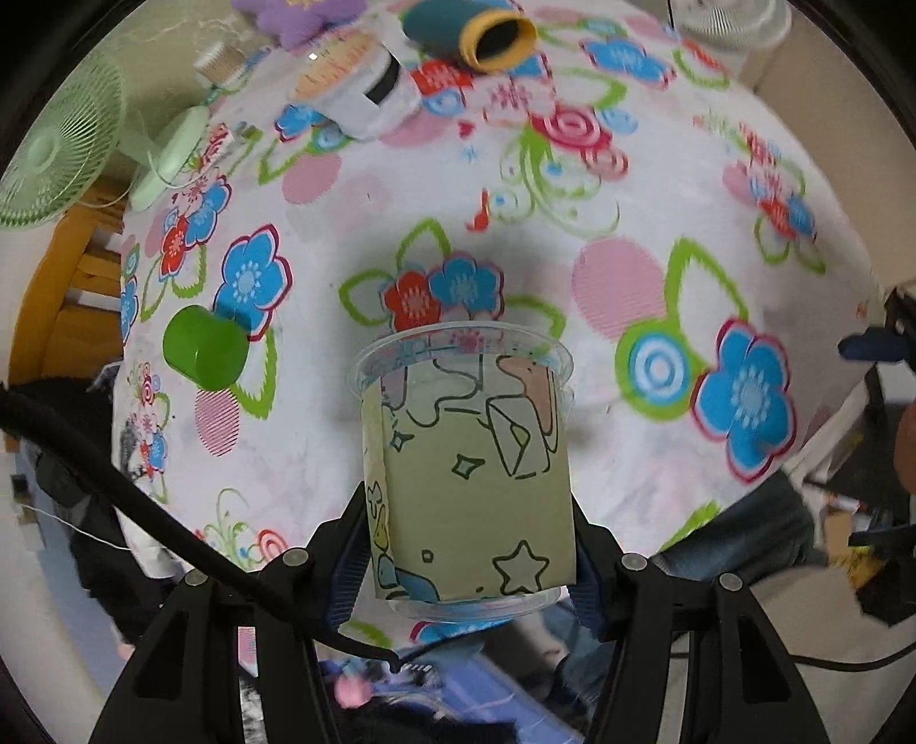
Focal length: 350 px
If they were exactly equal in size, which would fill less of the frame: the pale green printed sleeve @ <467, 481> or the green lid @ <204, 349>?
The green lid
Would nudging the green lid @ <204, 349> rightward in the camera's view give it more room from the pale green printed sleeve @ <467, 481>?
No
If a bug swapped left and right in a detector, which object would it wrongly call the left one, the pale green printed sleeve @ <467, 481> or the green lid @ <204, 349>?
The pale green printed sleeve
